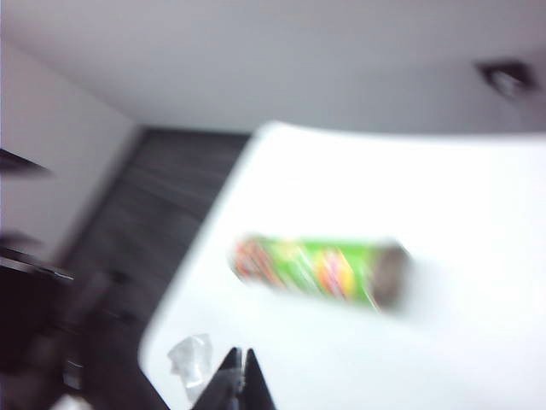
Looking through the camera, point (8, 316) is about one hundred fifty-five centimetres away.
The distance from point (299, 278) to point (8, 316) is one hundred sixty-three centimetres.
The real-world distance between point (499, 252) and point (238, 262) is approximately twenty-eight centimetres.
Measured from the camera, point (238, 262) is forty-seven centimetres away.
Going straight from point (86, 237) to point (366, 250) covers three hundred eight centimetres.
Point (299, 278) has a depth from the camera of forty centimetres.
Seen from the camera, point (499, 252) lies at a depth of thirty-four centimetres.
